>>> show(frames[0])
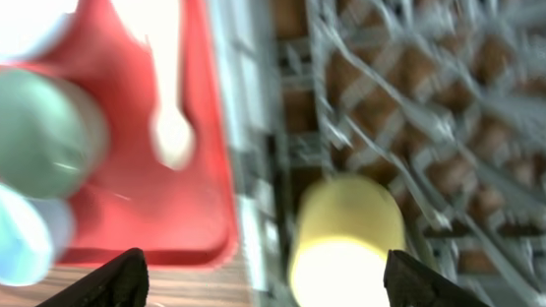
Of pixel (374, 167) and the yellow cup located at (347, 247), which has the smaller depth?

the yellow cup located at (347, 247)

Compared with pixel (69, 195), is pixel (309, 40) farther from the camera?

no

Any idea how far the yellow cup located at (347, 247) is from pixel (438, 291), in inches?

4.5 inches

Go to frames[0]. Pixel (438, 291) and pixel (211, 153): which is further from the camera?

pixel (211, 153)

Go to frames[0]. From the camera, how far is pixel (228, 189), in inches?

11.6 inches

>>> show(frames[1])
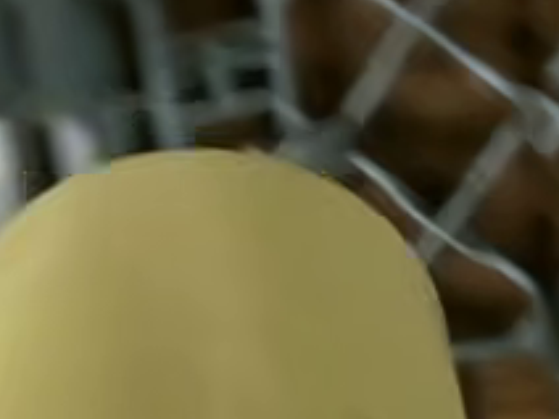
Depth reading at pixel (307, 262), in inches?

3.6 inches

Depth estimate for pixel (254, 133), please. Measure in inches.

9.9 inches

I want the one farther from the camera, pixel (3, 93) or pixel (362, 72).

pixel (362, 72)

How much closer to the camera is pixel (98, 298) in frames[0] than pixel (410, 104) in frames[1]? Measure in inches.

7.0 inches

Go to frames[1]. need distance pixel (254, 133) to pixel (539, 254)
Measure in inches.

3.4 inches

